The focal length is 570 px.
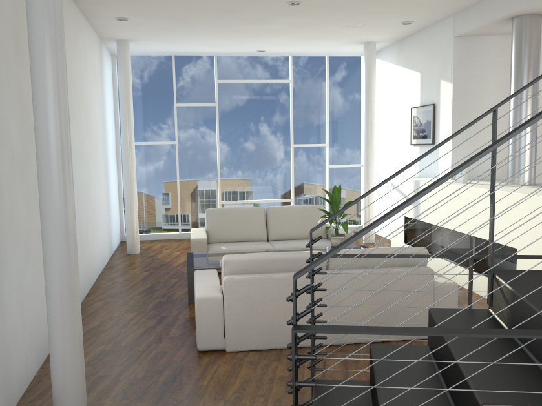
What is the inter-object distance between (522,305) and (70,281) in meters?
1.84

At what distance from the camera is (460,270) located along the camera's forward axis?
15.8 ft

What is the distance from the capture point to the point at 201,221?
7.73m

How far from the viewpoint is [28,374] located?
2.91 meters

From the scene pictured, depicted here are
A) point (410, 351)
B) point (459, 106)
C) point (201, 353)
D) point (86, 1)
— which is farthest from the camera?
point (459, 106)

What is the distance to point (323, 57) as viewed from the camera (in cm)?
780

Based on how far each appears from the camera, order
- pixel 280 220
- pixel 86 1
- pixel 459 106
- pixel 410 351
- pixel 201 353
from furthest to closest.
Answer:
pixel 280 220 > pixel 459 106 > pixel 86 1 > pixel 201 353 > pixel 410 351

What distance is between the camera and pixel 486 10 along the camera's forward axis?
490 cm

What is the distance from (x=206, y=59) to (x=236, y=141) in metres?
1.13

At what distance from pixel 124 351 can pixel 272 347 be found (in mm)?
886

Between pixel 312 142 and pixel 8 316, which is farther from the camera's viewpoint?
pixel 312 142

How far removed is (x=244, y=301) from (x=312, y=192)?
4747mm

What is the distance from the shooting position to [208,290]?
3405 mm

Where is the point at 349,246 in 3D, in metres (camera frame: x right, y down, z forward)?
(0.71, 0.40, 5.18)

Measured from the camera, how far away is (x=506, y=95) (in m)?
5.48

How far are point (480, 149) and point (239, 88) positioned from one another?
3.37 metres

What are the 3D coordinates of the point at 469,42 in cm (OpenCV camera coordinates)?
(187, -151, 548)

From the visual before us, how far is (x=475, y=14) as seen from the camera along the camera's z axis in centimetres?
509

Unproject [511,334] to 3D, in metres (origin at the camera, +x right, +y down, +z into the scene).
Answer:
(0.61, 0.33, 1.44)

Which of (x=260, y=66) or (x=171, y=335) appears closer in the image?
(x=171, y=335)

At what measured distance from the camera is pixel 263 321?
131 inches

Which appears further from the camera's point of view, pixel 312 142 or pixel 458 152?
pixel 312 142

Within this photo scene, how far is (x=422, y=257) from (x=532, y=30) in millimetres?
3010
